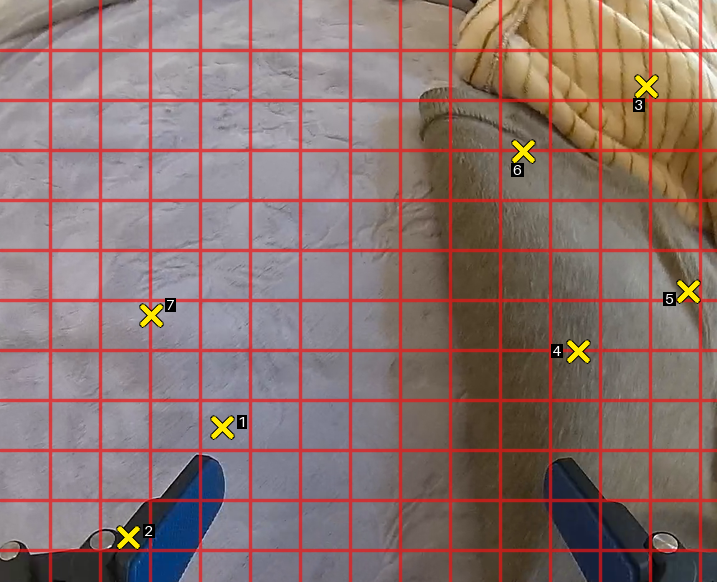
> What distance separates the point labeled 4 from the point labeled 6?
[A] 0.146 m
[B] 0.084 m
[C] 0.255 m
A
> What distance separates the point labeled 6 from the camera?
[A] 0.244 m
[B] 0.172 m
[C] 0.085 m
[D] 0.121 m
A
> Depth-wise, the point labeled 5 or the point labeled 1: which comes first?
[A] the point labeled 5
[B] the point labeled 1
B
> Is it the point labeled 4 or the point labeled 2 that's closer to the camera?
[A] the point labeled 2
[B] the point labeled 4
A
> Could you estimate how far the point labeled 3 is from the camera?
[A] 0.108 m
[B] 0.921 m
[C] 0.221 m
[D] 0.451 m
C
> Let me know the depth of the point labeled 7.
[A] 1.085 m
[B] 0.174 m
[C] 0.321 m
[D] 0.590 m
B
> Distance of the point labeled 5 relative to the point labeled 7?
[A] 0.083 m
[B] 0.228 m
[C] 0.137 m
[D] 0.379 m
D
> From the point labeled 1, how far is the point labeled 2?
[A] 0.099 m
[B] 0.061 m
A
